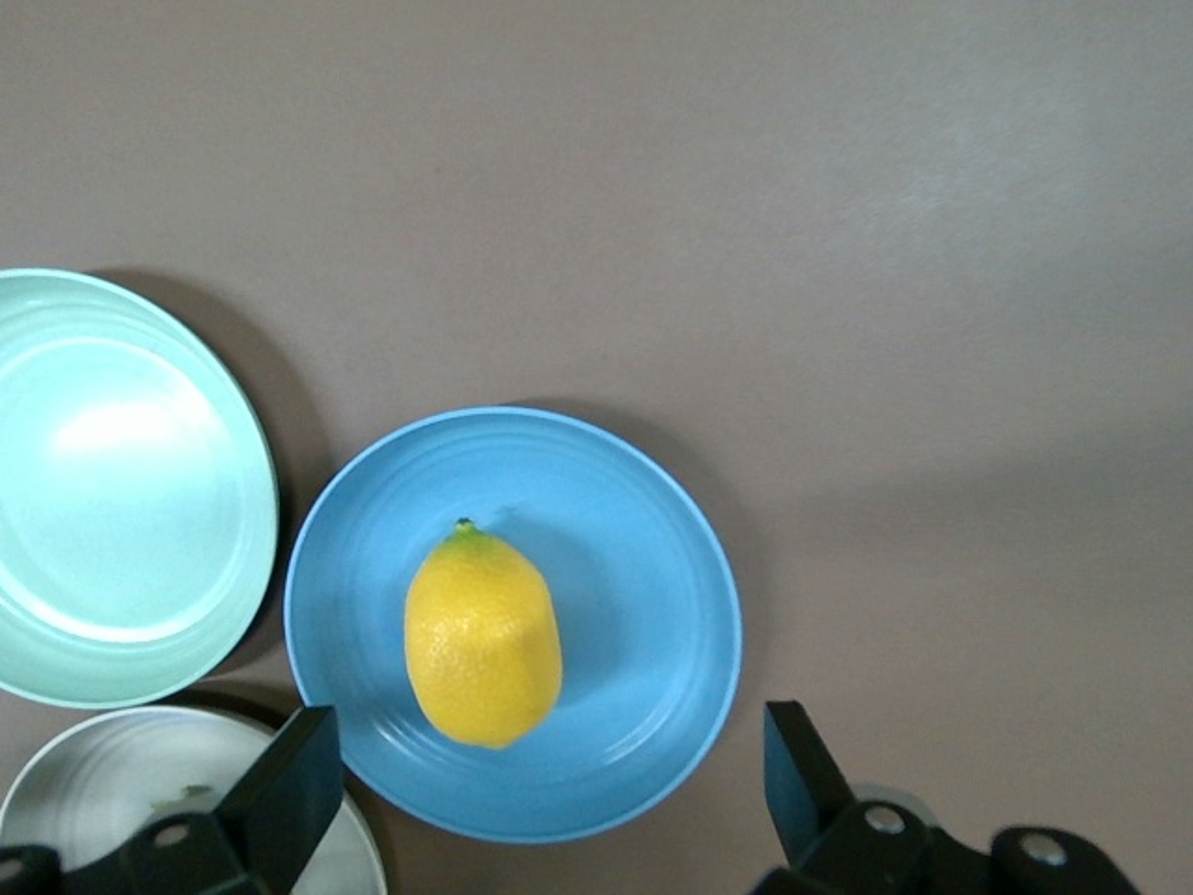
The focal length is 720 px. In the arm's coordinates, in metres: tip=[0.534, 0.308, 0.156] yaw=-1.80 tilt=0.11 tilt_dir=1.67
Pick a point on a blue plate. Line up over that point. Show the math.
Blue plate: at (634, 560)
Spot straight below the gripper: (609, 537)
Error right in the picture ≈ 0.011 m
Error up in the picture ≈ -0.010 m
Picture right, in the arm's axes = (cos(yaw), sin(yaw)) = (cos(-1.80), sin(-1.80)) = (-0.227, -0.974)
Picture up, in the arm's axes = (-sin(yaw), cos(yaw)) = (0.974, -0.227)
Move = error right × picture right + error up × picture up = 0.011 × (-0.227, -0.974) + (-0.010) × (0.974, -0.227) = (-0.012, -0.008) m
New position = tip + move = (0.534, 0.308) + (-0.012, -0.008) = (0.522, 0.300) m
Distance to move = √((-0.012)² + (-0.008)²) = 0.014 m
Lined up before the move (within 0.02 m)? 0.014 < 0.02, so yes
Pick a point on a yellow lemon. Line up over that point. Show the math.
Yellow lemon: at (483, 640)
Spot straight below the gripper: (609, 537)
Error right in the picture ≈ -0.043 m
Error up in the picture ≈ -0.026 m
Picture right, in the arm's axes = (cos(yaw), sin(yaw)) = (cos(-1.80), sin(-1.80)) = (-0.227, -0.974)
Picture up, in the arm's axes = (-sin(yaw), cos(yaw)) = (0.974, -0.227)
Move = error right × picture right + error up × picture up = -0.043 × (-0.227, -0.974) + (-0.026) × (0.974, -0.227) = (-0.016, 0.048) m
New position = tip + move = (0.534, 0.308) + (-0.016, 0.048) = (0.518, 0.356) m
Distance to move = √((-0.016)² + 0.048²) = 0.051 m
Lined up before the move (within 0.02 m)? 0.051 ≥ 0.02, so no
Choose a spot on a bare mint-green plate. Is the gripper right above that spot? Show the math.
Bare mint-green plate: at (112, 485)
Spot straight below the gripper: (609, 537)
Error right in the picture ≈ -0.224 m
Error up in the picture ≈ 0.021 m
Picture right, in the arm's axes = (cos(yaw), sin(yaw)) = (cos(-1.80), sin(-1.80)) = (-0.227, -0.974)
Picture up, in the arm's axes = (-sin(yaw), cos(yaw)) = (0.974, -0.227)
Move = error right × picture right + error up × picture up = -0.224 × (-0.227, -0.974) + 0.021 × (0.974, -0.227) = (0.071, 0.213) m
New position = tip + move = (0.534, 0.308) + (0.071, 0.213) = (0.605, 0.521) m
Distance to move = √(0.071² + 0.213²) = 0.225 m
Lined up (within 0.02 m)? 0.225 ≥ 0.02, so no
